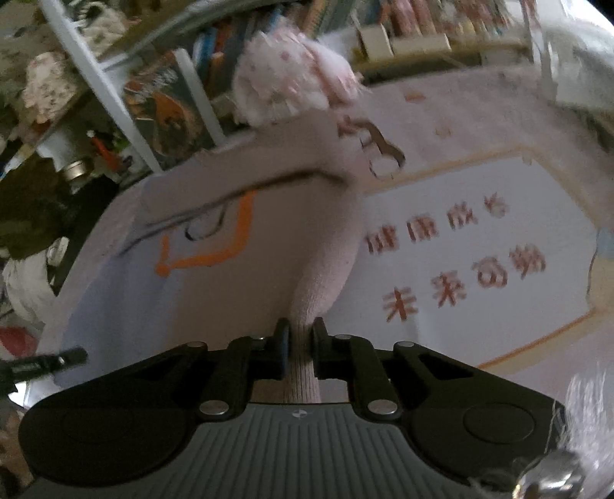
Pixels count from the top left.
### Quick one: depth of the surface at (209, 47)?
approx. 474 mm

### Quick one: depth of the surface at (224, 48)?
approx. 479 mm

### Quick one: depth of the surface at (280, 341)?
approx. 97 mm

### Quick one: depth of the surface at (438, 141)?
approx. 285 mm

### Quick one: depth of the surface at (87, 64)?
approx. 383 mm

